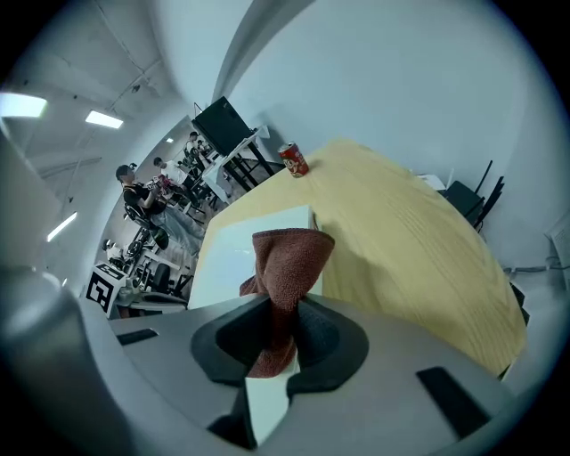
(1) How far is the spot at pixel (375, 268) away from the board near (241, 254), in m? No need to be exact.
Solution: The distance separating the spot at pixel (375, 268) and the board near (241, 254) is roughly 0.20 meters.
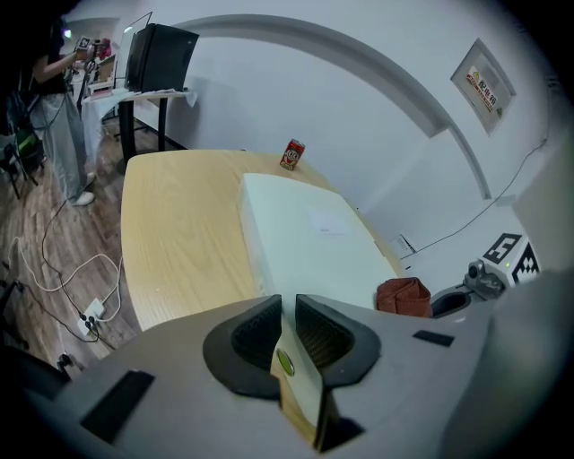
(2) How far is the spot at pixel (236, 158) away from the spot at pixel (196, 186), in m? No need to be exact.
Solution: The distance separating the spot at pixel (236, 158) and the spot at pixel (196, 186) is roughly 0.16 meters.
